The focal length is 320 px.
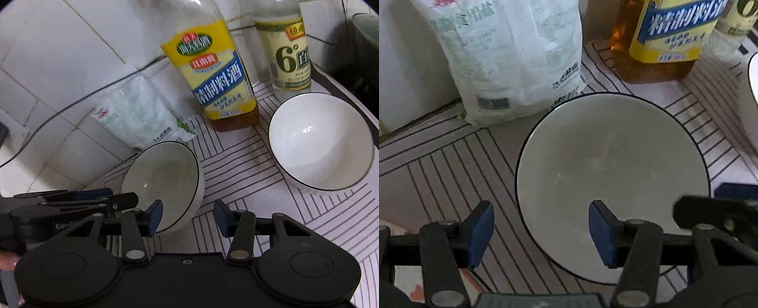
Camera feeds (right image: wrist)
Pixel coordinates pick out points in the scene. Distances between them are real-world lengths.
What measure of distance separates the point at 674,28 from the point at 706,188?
0.411 ft

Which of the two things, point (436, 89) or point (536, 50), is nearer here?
point (536, 50)

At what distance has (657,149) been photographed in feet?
0.633

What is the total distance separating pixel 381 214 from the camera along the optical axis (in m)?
0.205

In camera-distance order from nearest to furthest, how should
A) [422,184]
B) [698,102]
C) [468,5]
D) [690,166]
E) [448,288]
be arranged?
[448,288] → [468,5] → [690,166] → [422,184] → [698,102]

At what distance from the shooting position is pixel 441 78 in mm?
227

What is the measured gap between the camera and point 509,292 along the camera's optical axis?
7.58 inches

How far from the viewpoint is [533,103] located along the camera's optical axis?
0.735ft

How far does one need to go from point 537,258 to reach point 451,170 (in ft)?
0.307

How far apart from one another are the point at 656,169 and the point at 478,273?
0.136 meters

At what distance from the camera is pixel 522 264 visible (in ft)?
0.664

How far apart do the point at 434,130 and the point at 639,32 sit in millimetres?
187

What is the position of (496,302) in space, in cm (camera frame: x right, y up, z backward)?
(-1.5, -3.2, -6.1)

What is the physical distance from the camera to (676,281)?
0.201 meters

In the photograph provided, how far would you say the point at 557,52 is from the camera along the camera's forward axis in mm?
203

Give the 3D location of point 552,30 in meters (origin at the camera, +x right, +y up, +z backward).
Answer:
(-0.009, 0.079, -0.190)

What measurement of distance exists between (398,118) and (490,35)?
0.391ft

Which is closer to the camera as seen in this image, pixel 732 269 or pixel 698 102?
pixel 732 269

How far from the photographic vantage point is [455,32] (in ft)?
0.522

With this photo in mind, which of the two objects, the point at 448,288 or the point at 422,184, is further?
the point at 422,184

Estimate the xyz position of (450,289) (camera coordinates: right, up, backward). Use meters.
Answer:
(-0.026, -0.031, -0.063)

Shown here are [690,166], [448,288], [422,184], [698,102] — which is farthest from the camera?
[698,102]

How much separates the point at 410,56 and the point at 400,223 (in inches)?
4.81
